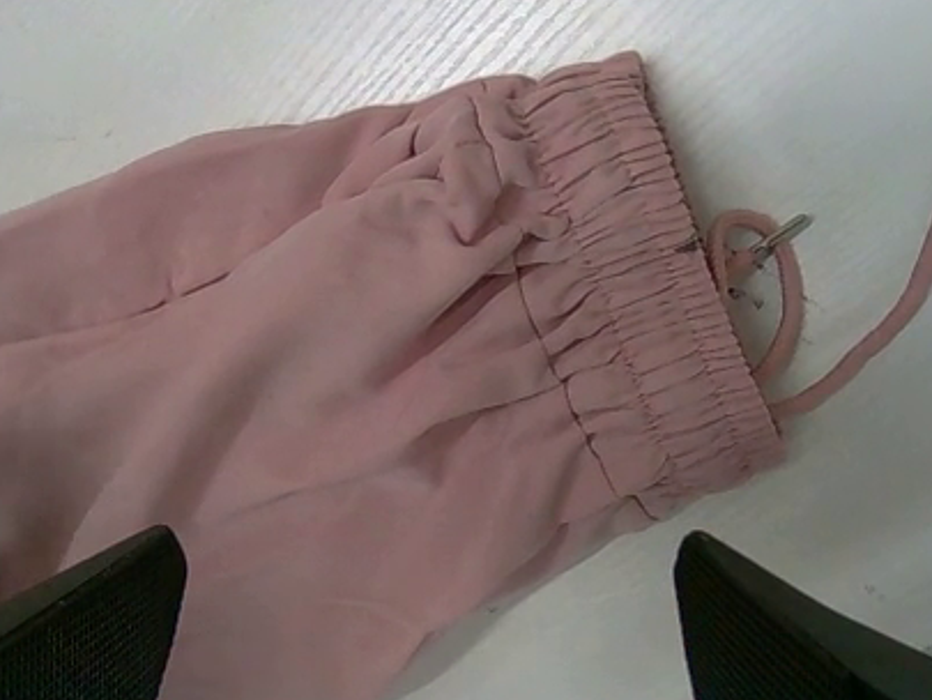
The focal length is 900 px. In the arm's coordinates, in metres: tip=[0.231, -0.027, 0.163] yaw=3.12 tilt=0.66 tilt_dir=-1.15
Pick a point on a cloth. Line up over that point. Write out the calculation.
Cloth: pixel (403, 351)
Spot straight below the gripper: (573, 389)
Gap right in the picture ≈ -0.049 m
Gap up in the picture ≈ 0.009 m
Picture right, in the arm's axes = (cos(yaw), sin(yaw)) = (cos(3.12), sin(3.12)) = (-1.000, 0.022)
Picture up, in the arm's axes = (-sin(yaw), cos(yaw)) = (-0.022, -1.000)
Move = gap right × picture right + gap up × picture up = -0.049 × (-1.000, 0.022) + 0.009 × (-0.022, -1.000) = (0.049, -0.010) m
Target = tip + move = (0.231, -0.027) + (0.049, -0.010) = (0.280, -0.037) m
Length of the move = √(0.049² + (-0.010)²) = 0.050 m
Lined up before the move (within 0.02 m)? 0.050 ≥ 0.02, so no
